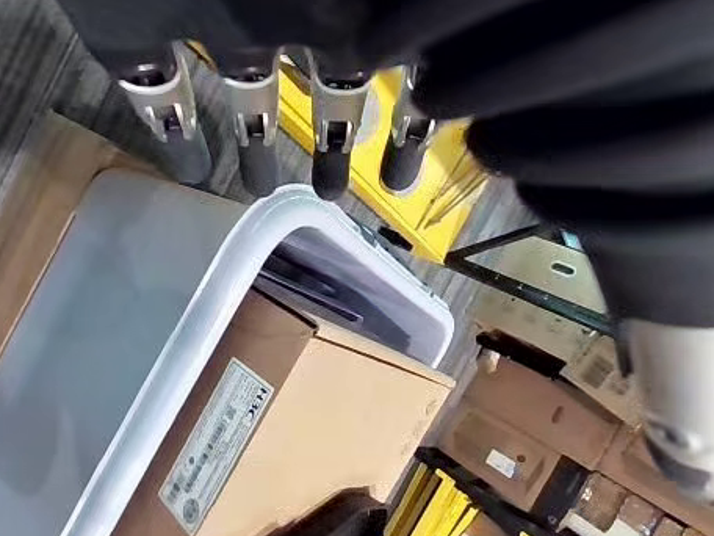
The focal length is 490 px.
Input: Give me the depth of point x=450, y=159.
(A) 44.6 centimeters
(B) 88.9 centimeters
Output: (B)
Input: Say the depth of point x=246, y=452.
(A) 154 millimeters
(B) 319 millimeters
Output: (B)
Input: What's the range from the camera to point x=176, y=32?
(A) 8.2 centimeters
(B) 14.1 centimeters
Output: (A)
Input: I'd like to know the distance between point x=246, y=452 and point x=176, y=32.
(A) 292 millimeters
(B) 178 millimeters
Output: (A)
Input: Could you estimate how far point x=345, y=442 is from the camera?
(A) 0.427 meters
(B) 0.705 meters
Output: (A)
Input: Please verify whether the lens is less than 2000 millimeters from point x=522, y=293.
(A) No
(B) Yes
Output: (B)
